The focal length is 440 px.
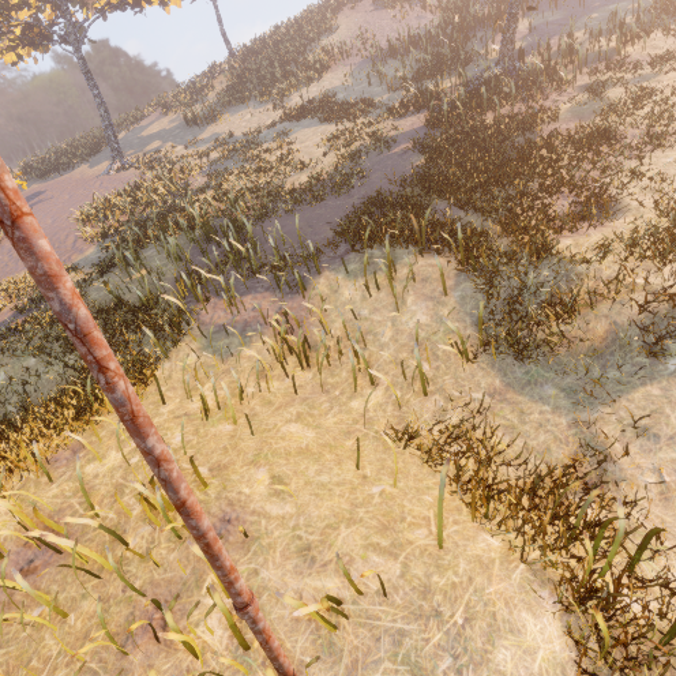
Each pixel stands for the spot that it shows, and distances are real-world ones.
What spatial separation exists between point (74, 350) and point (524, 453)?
10.7m

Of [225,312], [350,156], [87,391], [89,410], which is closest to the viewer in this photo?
[89,410]

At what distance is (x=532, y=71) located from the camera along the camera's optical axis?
1918cm

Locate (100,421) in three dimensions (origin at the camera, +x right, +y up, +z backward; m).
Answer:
(-4.84, -1.71, -8.60)

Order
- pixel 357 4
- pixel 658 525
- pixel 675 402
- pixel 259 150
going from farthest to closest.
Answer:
pixel 357 4 > pixel 259 150 > pixel 675 402 > pixel 658 525

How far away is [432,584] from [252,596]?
7.18 ft

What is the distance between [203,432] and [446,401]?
4.63 meters

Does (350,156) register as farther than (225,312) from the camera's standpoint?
Yes

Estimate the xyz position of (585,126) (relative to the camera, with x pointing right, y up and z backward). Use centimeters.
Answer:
(758, 648, -1406)

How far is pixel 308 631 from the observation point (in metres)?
4.78

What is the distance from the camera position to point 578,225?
413 inches

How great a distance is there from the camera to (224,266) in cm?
1319

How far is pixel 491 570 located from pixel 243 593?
282 cm

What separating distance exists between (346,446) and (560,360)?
4076mm

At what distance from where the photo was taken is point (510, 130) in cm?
1494

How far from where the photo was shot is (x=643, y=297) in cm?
750

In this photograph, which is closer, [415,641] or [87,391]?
[415,641]

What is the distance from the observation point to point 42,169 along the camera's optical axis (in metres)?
36.3

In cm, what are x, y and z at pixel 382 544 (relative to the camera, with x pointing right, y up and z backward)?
(55, -263, -544)

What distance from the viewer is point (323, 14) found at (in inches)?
1503

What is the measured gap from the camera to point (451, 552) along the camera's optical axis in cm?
513

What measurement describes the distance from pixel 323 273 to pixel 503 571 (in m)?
8.29
